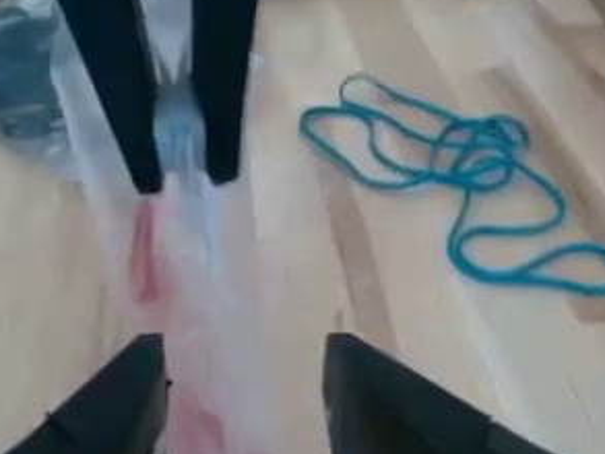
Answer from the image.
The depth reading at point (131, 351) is 92 millimetres.
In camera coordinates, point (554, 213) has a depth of 327 millimetres.
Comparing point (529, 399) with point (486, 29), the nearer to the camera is point (529, 399).
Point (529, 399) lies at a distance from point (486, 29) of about 268 millimetres.
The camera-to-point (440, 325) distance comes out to 276 millimetres.
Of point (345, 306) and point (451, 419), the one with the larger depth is point (345, 306).
